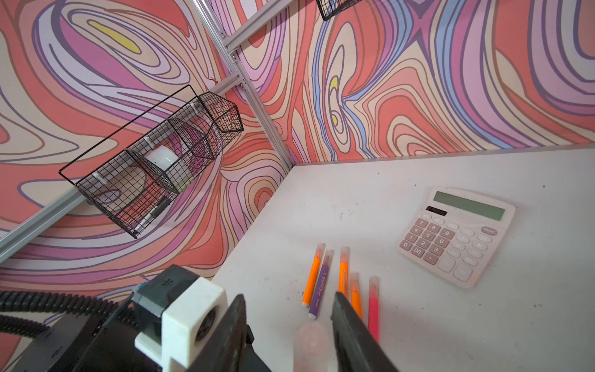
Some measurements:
Q1. Work out how far left or right the pen cap near <345, 248> is from the claw.
A1. Roughly 5.3 in to the right.

Q2. Estimate how much forward motion is left before the fingertips draw level with the pen cap near <345, 248>.
A2. 11.1 in.

Q3. distance left right from fingers to the calculator?
A3. Something like 11.2 in to the right.

